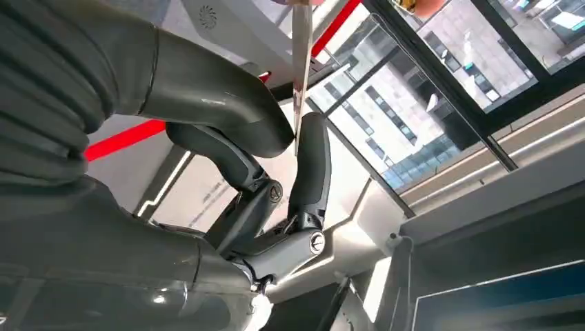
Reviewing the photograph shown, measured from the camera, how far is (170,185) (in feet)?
14.63

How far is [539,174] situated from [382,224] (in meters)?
1.68

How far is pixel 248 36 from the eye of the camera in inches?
47.07

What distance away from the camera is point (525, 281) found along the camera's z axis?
2.56m

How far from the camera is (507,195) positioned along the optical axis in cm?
314.1

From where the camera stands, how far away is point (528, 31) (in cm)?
278.3

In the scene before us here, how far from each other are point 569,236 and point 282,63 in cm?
305.2

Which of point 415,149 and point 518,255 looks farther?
point 415,149

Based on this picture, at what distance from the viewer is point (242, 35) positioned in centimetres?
120.5

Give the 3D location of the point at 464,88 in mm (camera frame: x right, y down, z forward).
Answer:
(1742, -805, 3010)

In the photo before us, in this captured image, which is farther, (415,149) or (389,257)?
(415,149)

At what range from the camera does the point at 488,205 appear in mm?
3236

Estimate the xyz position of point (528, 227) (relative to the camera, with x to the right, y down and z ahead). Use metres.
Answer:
(2.289, 0.587, 2.878)

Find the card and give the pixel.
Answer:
(301,69)

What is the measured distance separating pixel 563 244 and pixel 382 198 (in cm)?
182.5

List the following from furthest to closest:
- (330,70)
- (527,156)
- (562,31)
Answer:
(527,156), (562,31), (330,70)

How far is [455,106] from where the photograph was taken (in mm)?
3094

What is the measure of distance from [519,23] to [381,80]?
5.143ft
